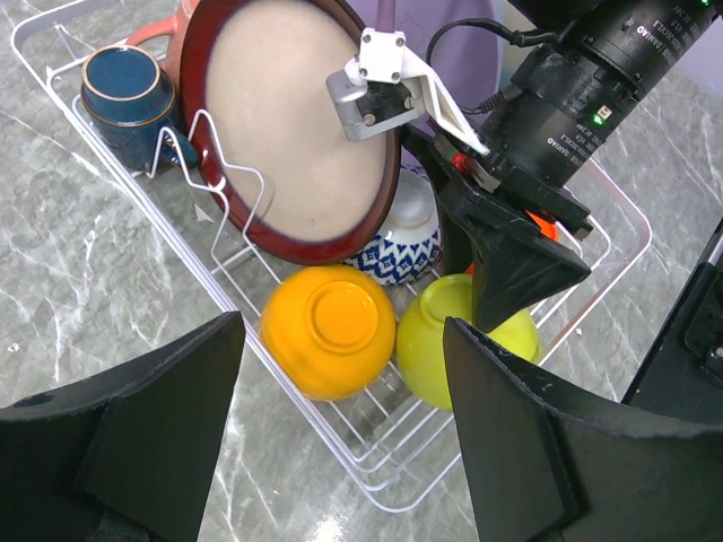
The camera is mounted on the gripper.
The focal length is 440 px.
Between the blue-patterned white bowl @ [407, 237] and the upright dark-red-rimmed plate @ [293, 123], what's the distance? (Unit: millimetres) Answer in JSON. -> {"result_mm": 124}
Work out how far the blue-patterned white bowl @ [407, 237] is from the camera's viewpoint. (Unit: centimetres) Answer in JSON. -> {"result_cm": 35.8}
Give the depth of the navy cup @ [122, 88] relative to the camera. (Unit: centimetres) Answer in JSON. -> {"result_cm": 30.4}
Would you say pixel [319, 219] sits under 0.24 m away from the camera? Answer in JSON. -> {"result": false}
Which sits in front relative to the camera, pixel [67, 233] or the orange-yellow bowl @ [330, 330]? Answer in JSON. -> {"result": "orange-yellow bowl @ [330, 330]"}
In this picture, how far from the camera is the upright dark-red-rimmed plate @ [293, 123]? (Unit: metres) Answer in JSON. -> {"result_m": 0.312}
